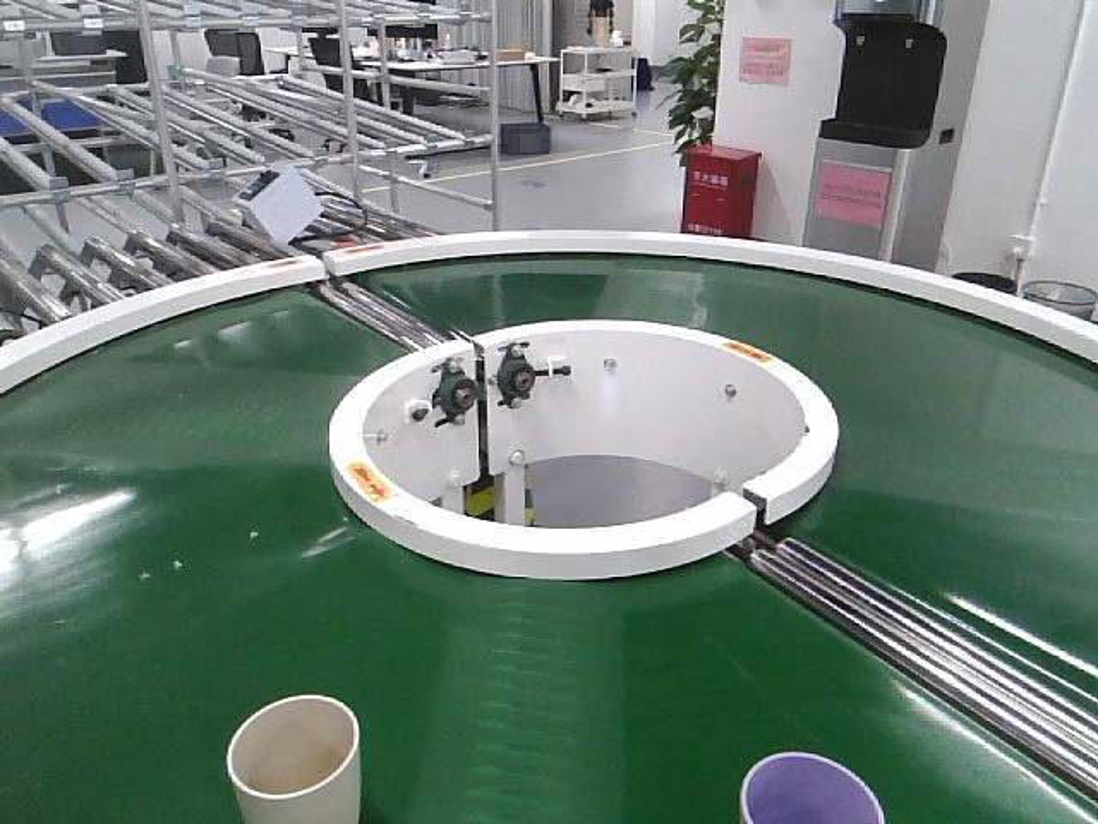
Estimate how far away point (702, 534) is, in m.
0.834
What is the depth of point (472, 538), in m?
0.831
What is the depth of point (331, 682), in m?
0.713
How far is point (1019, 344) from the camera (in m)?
1.399
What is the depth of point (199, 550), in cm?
88.7
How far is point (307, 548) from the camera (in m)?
0.881
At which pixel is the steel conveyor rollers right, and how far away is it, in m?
(944, 658), 0.744 m
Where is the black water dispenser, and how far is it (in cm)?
(860, 218), 332.0 cm
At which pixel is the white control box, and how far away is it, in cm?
(285, 203), 204.7 cm
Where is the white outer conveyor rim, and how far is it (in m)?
(26, 351), 1.240 m
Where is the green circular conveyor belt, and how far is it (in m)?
(182, 551), 0.881 m
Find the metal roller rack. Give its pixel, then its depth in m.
(165, 143), 2.232 m
